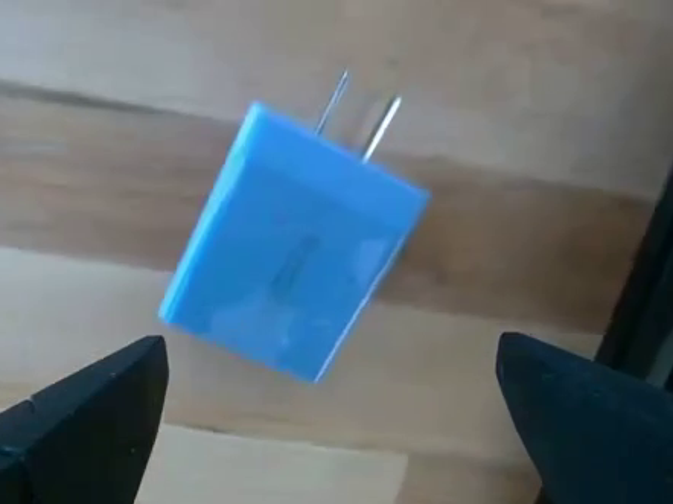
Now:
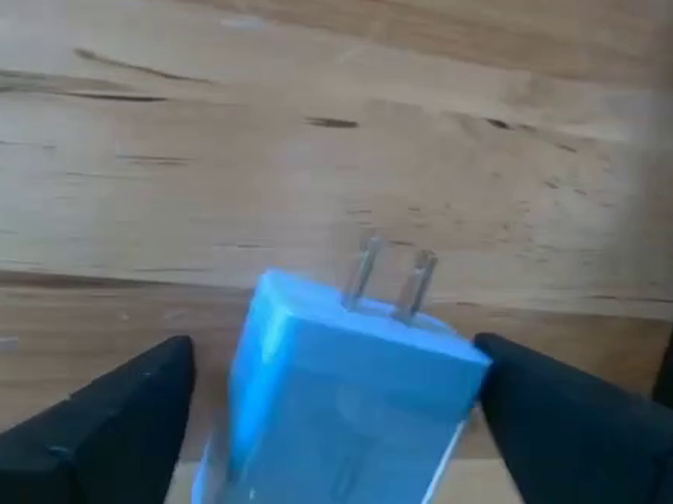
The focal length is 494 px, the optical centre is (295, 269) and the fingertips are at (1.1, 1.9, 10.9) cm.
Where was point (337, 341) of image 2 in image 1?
[293, 141]
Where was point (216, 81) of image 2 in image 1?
out of view
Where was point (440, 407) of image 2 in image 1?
[381, 226]
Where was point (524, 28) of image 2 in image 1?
out of view
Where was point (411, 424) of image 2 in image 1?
[354, 237]
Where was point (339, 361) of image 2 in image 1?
[295, 159]
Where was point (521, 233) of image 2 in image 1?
[503, 94]
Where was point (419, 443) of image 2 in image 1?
[359, 254]
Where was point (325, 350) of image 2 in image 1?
[283, 148]
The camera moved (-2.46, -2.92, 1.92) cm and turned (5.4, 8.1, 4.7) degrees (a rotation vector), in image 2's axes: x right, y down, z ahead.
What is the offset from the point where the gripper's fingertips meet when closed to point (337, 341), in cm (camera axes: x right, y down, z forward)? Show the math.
Match in image 1: (293, 141)
Lens distortion: small
Without the rotation = (293, 141) rotated by (-5.4, -8.1, -4.7) degrees = (215, 192)
Disparity in y = 192 - 341 = -149 px
Pixels from centre = 192 - 269 = -77 px
Depth = (focal length * move down - pixels from centre * move ahead) / disparity = (494 * (-2.92) - (-77) * 1.92) / (-149) = (-1442.48 - (-147.84)) / (-149) = -1294.64 / (-149) = 8.7 cm
Right of the camera = (x - centre x) * depth / focal length = (337 - 295) * 8.7 / 494 = 0.7 cm
Down from the camera = (y - centre y) * depth / focal length = (341 - 269) * 8.7 / 494 = 1.3 cm
Offset = (right, down, depth) - fingertips = (0.7, 1.3, 8.7) - (1.1, 1.9, 10.9) = (-0.4, -0.6, -2.2) cm
Would the fingertips close on that exact spot? maybe
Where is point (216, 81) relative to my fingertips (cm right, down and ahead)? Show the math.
Match in image 1: out of view, so can't triangulate
Estimated depth ≈ 10.1 cm
Right of the camera = (x - centre x) * depth / focal length = (216 - 295) * 10.1 / 494 = -1.6 cm
Down from the camera = (y - centre y) * depth / focal length = (81 - 269) * 10.1 / 494 = -3.8 cm
Offset = (right, down, depth) - fingertips = (-1.6, -3.8, 10.1) - (1.1, 1.9, 10.9) = (-2.7, -5.7, -0.8) cm
Would the fingertips close on that exact spot? no
